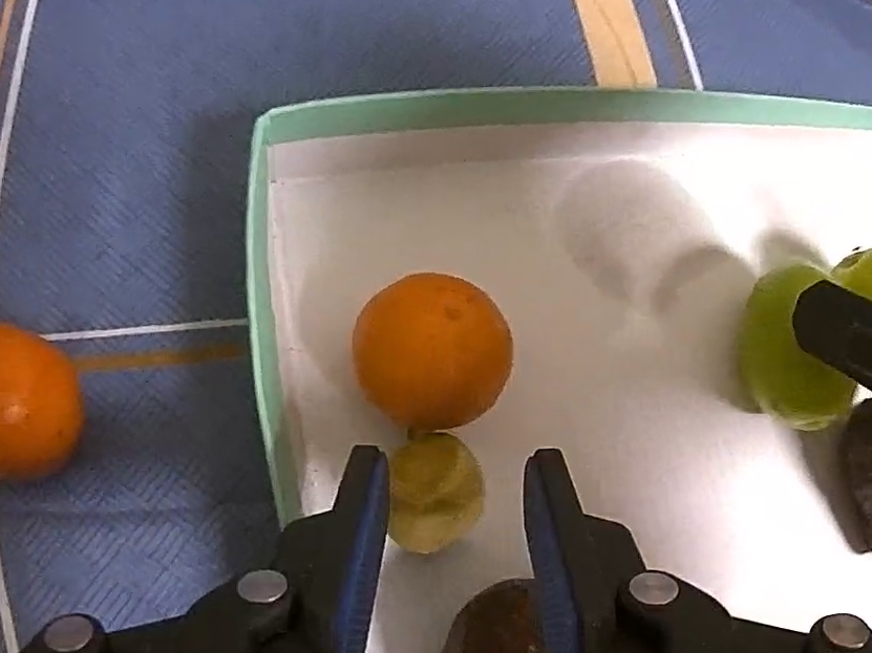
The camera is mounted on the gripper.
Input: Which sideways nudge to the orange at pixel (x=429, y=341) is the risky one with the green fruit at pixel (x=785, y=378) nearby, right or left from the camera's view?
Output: right
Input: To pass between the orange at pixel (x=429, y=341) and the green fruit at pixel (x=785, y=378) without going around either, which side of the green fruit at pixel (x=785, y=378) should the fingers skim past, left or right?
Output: left
